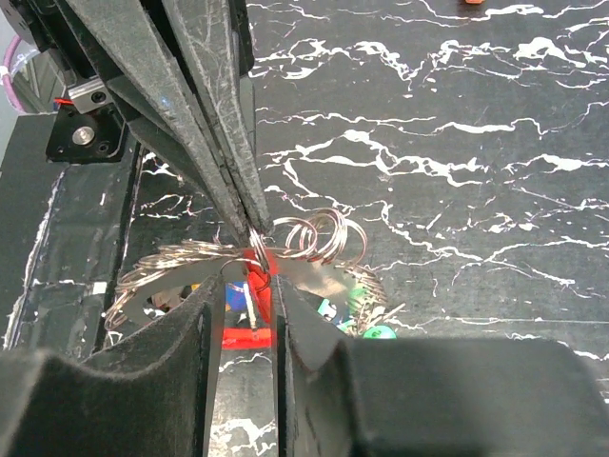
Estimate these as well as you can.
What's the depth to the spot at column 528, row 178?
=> ~337 millimetres
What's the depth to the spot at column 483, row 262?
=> ~307 millimetres
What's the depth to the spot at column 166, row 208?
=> ~328 millimetres
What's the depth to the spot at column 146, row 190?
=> ~335 millimetres
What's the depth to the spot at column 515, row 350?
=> ~35 millimetres
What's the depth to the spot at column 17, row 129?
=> ~365 millimetres
